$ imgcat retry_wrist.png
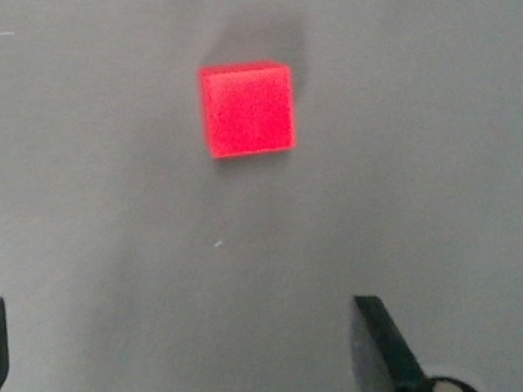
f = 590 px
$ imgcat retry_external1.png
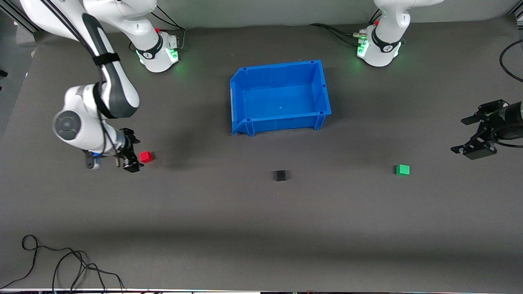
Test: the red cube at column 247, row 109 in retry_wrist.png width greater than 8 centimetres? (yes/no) No
